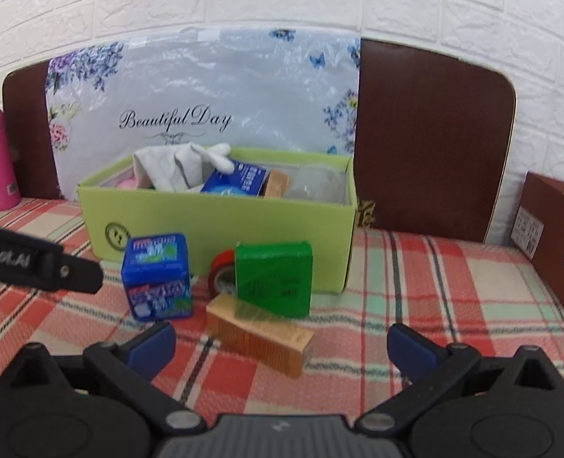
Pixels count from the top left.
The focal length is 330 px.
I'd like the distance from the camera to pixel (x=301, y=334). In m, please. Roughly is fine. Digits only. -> 0.22
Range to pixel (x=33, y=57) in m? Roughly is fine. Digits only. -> 0.41
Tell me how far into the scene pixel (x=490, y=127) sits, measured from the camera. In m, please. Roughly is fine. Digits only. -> 0.35
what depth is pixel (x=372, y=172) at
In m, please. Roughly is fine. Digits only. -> 0.40
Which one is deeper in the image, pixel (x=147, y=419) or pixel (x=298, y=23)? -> pixel (x=298, y=23)
